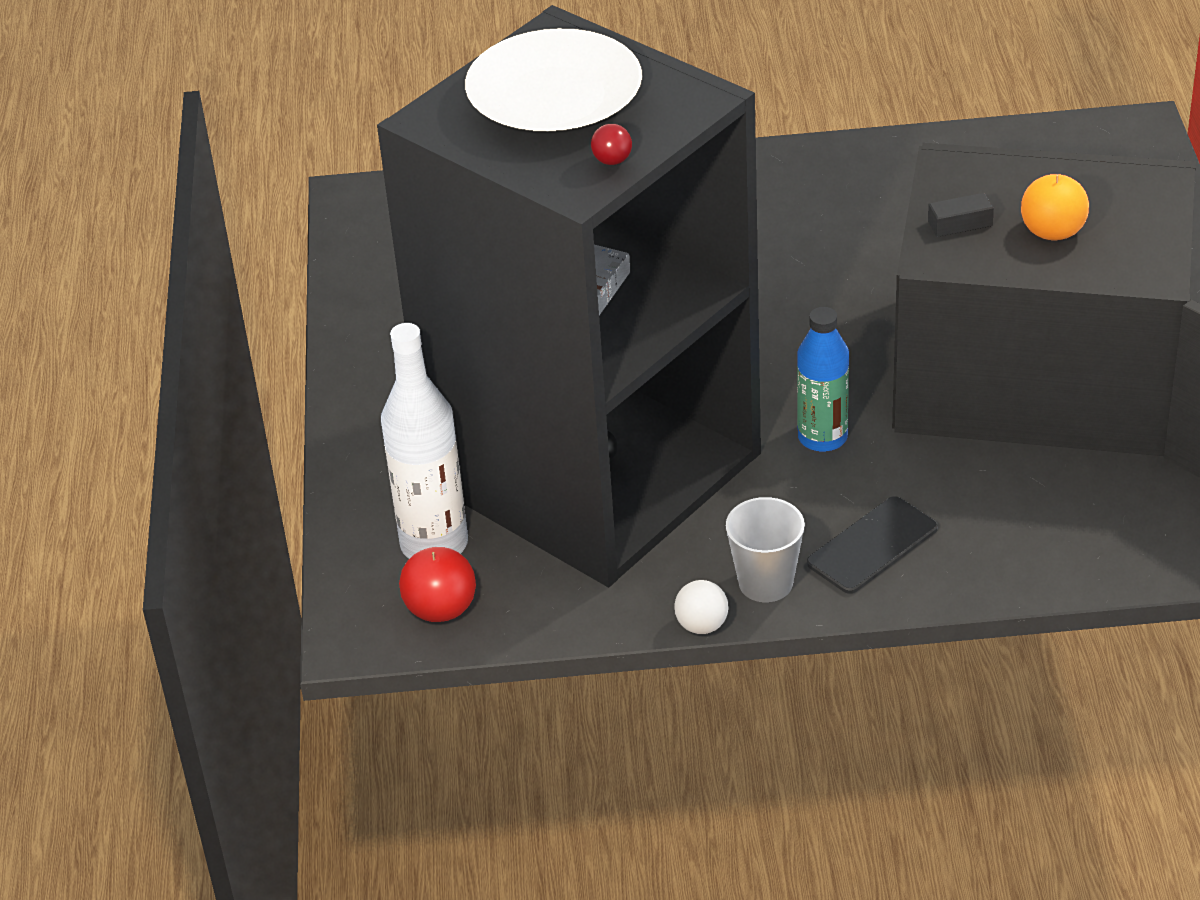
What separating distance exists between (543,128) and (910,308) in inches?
20.15

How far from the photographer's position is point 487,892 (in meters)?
3.545

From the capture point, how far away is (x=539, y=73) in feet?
8.647

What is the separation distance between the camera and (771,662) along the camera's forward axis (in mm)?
3827

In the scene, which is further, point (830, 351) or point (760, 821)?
point (760, 821)

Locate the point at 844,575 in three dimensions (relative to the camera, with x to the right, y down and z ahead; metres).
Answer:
(0.262, 0.135, 2.774)

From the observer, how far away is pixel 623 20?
509.7 centimetres

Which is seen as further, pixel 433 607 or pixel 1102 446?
pixel 1102 446

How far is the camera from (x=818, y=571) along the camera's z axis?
2783 mm

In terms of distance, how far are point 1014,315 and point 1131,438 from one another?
215 millimetres

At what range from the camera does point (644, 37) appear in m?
5.050

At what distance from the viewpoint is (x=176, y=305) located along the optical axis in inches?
116.68

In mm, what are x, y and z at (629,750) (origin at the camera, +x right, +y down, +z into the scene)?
(42, 432, 3718)

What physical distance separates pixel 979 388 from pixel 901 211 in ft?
1.429

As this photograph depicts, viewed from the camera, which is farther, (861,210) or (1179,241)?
(861,210)

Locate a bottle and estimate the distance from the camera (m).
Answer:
[823, 384], 2.861 m

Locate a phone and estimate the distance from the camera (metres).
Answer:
[872,544], 2.806 metres

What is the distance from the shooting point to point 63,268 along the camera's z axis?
4614 millimetres

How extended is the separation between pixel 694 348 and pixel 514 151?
42.4cm
